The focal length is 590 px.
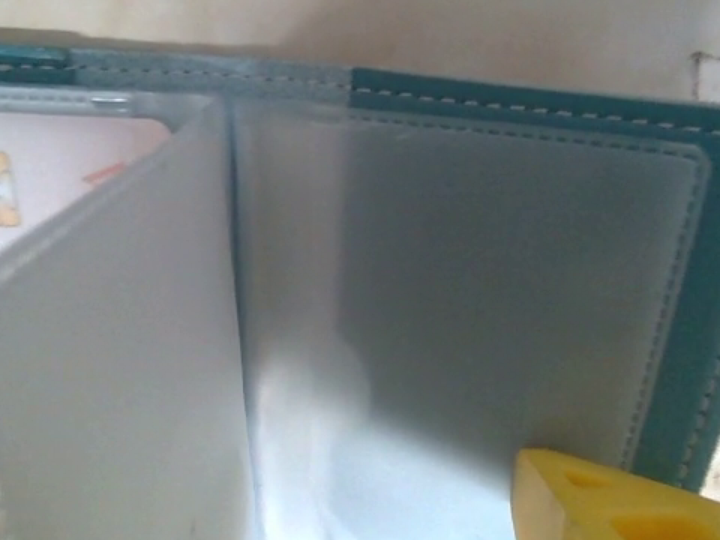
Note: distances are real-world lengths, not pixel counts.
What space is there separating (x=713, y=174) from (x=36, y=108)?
91 mm

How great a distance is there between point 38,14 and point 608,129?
0.270 feet

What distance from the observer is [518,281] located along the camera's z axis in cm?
8.3

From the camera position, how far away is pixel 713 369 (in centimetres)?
8.3

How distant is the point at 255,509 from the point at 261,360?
1.37 inches

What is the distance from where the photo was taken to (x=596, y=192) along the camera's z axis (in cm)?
7.7

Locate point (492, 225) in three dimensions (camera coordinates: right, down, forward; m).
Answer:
(0.018, -0.006, 0.081)

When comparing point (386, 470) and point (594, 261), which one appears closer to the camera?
point (594, 261)

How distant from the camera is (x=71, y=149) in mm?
84

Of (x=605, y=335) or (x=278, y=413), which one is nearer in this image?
(x=605, y=335)

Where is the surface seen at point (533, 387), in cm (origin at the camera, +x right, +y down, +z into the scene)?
(2.6, 1.8, 8.9)

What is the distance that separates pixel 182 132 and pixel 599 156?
0.054m

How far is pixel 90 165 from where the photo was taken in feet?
0.278

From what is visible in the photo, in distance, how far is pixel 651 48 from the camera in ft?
0.287

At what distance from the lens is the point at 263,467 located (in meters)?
0.112

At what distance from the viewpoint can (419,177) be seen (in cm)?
8.1

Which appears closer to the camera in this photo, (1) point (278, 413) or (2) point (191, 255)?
(2) point (191, 255)

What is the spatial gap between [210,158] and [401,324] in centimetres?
3.7

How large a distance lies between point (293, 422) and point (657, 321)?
6.2 cm

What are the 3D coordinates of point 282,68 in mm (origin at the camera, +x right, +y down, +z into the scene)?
(-11, -30, 87)

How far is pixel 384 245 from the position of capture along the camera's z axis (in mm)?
86
